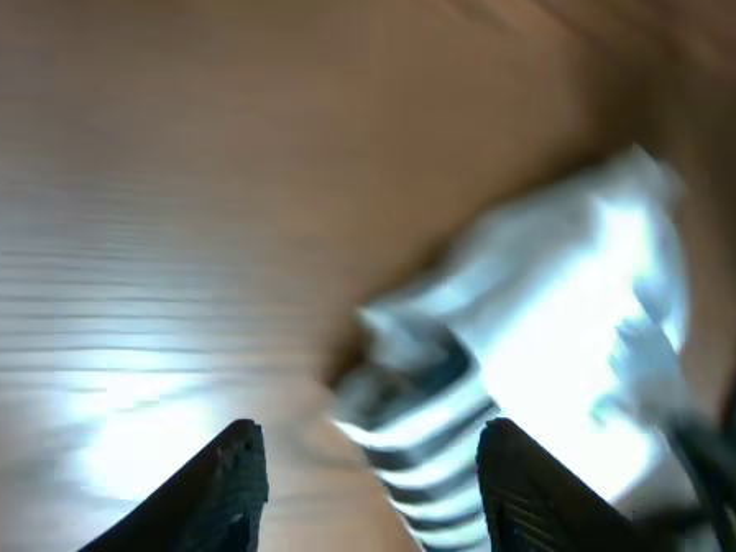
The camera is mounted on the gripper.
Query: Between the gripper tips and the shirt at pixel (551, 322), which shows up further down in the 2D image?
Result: The gripper tips
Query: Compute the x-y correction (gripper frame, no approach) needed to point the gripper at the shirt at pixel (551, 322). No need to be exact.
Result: Right: 4 inches / down: 3 inches
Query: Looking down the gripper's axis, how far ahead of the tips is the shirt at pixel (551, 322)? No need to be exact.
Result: Approximately 6 inches
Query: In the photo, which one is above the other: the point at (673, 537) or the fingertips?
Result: The fingertips
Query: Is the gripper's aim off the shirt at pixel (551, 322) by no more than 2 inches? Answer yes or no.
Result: No
